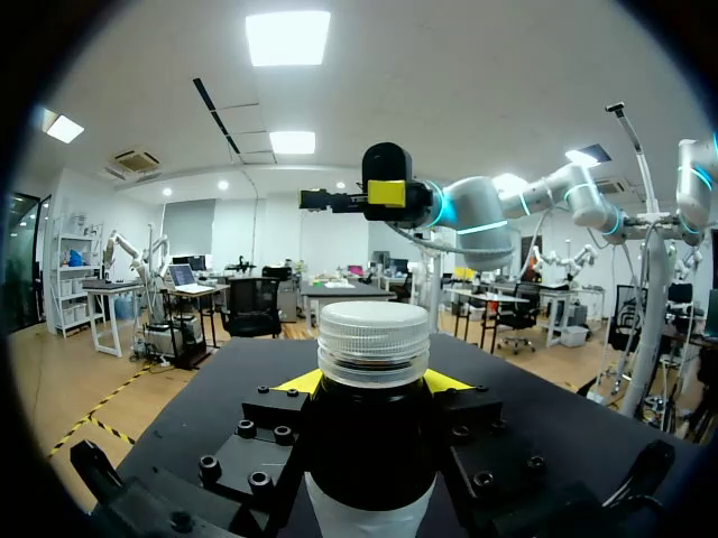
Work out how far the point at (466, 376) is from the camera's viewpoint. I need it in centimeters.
41.7 centimeters from the camera.
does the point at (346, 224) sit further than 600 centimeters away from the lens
No
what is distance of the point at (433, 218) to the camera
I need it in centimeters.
Depth: 39.0 centimeters.
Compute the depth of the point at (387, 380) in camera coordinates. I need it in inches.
The camera is 2.9 inches from the point at (387, 380).
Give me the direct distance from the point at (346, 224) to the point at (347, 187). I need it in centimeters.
~67.7 centimeters
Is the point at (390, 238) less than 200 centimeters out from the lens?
No
